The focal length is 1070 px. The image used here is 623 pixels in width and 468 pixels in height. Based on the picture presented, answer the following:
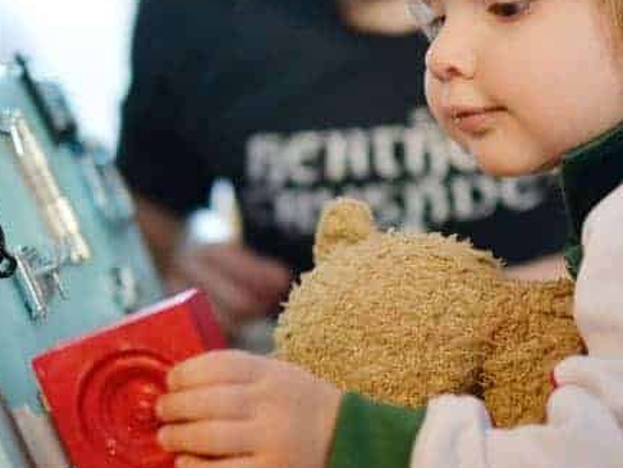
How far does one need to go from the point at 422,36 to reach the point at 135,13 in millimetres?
370

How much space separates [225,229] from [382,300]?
3.02ft

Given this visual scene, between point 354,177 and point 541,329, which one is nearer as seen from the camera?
point 541,329

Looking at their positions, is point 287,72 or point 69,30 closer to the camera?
point 287,72

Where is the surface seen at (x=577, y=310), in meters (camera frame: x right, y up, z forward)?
(0.13, -0.04, 0.54)

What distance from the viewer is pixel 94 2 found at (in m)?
1.66

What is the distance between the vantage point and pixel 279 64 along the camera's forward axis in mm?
1253

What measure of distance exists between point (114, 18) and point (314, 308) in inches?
46.4

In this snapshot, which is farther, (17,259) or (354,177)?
(354,177)

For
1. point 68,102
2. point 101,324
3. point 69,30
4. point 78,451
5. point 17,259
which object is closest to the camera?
point 78,451

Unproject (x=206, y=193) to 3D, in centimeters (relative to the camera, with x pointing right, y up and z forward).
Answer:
(-13, 5, 133)

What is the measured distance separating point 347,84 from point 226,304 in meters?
0.29

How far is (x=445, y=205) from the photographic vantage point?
1.16 m

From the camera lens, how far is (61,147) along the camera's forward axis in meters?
1.02

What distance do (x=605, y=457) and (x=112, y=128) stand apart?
1.10 metres

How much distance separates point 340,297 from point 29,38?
798mm

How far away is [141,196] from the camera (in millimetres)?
1288

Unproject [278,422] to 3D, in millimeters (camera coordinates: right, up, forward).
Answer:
(-17, -94, 534)

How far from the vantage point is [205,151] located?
1278 mm

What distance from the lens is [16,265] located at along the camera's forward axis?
707 millimetres

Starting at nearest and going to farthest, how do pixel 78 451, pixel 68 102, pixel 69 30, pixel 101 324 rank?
pixel 78 451 < pixel 101 324 < pixel 68 102 < pixel 69 30

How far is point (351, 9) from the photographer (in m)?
1.25

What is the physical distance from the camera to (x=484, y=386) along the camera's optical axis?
640mm
